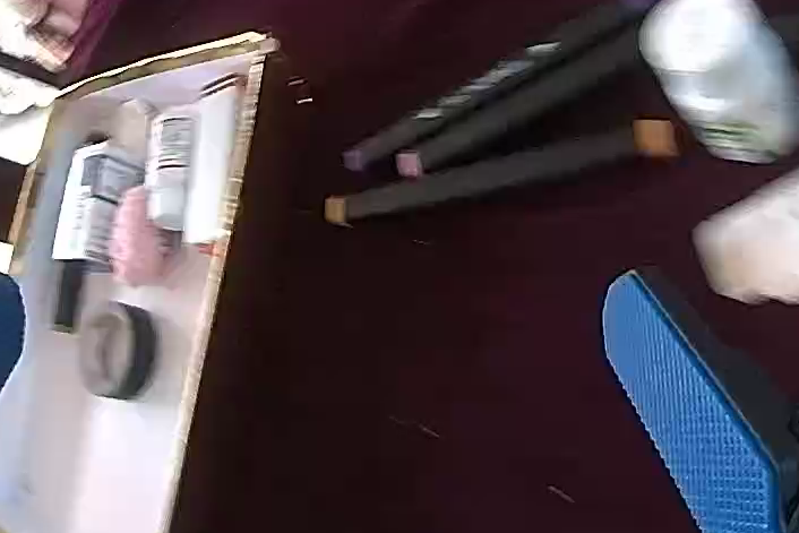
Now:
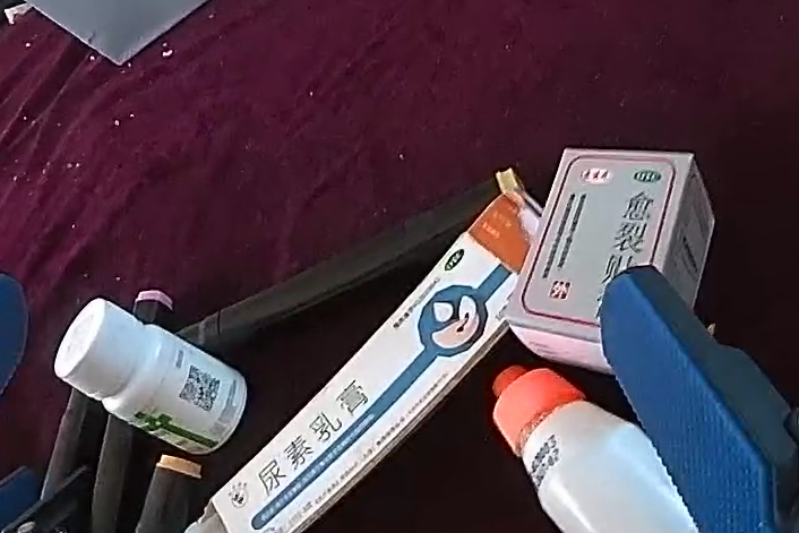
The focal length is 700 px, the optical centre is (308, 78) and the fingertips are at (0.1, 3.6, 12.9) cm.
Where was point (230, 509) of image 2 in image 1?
[788, 223]
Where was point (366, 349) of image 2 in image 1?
out of view
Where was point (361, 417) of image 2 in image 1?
out of view
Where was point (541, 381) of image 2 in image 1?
out of view
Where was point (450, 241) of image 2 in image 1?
out of view
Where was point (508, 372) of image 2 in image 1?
out of view
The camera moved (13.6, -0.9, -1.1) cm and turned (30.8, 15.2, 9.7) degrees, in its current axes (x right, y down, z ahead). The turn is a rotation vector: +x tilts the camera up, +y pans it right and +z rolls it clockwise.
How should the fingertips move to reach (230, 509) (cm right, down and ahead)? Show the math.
Match in image 1: (788, 223)
Lens distortion: too large to triangulate
Depth ≈ 16.8 cm
Right of the camera ≈ -2.2 cm
Down from the camera ≈ 12.1 cm
Offset = (right, down, depth) - fingertips = (-2.2, 12.1, 16.8) - (0.1, 3.6, 12.9) = (-2.3, 8.5, 3.9) cm
Would the fingertips close on that exact spot? no
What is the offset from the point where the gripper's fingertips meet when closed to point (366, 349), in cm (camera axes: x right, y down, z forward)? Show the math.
Match in image 1: out of view, so can't triangulate
Depth ≈ 17.8 cm
Right of the camera ≈ 1.6 cm
Down from the camera ≈ 7.3 cm
Offset = (right, down, depth) - fingertips = (1.6, 7.3, 17.8) - (0.1, 3.6, 12.9) = (1.5, 3.7, 4.9) cm
Would the fingertips close on that exact spot? no
